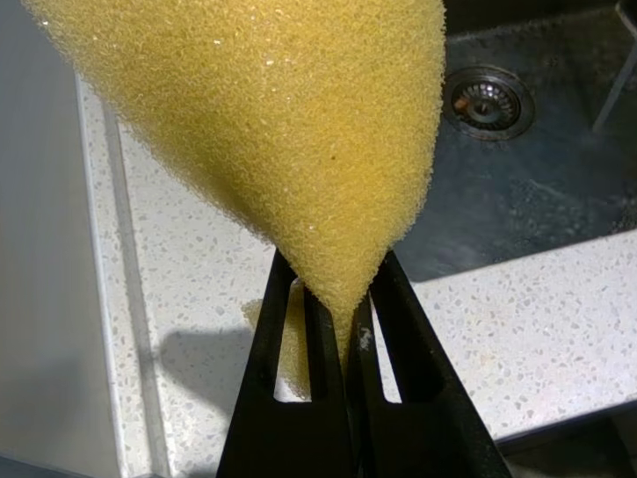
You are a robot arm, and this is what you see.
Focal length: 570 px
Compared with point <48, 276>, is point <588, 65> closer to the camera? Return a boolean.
False
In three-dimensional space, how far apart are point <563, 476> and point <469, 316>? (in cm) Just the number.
96.8
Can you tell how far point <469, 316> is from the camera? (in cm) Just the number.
34.8
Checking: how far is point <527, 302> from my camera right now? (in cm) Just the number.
35.4
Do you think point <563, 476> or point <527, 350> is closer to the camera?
point <527, 350>
